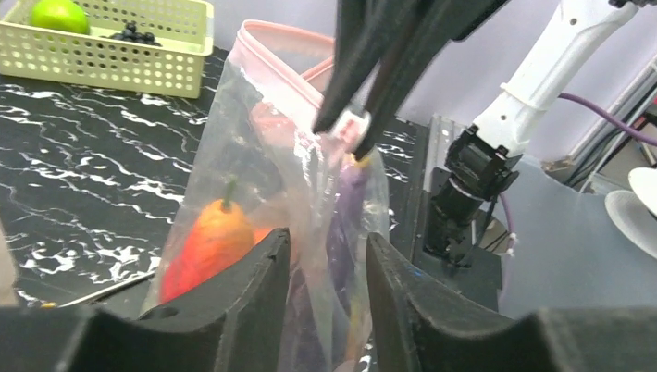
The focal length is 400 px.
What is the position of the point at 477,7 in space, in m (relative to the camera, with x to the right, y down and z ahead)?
(0.044, -0.053, 0.119)

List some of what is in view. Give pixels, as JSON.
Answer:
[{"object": "orange fruit", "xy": [210, 237]}]

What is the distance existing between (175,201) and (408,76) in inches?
16.46

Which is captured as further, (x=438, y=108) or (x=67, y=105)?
(x=438, y=108)

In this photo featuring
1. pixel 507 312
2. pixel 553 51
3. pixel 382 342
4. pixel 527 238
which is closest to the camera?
pixel 382 342

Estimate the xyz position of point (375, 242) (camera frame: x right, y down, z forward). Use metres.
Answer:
(0.015, 0.018, 0.130)

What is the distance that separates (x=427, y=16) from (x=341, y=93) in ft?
0.111

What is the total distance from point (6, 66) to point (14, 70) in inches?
0.39

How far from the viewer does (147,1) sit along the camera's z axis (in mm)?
702

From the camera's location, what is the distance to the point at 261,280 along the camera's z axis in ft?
0.316

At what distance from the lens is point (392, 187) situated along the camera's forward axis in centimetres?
62.6

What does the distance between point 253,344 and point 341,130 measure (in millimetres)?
73

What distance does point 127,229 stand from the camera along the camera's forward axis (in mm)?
436

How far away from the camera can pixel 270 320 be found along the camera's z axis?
10.9cm

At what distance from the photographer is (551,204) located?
720 millimetres

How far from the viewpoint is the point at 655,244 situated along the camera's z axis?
0.698 m

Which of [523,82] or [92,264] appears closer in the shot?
[92,264]

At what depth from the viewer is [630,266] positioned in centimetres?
65.1
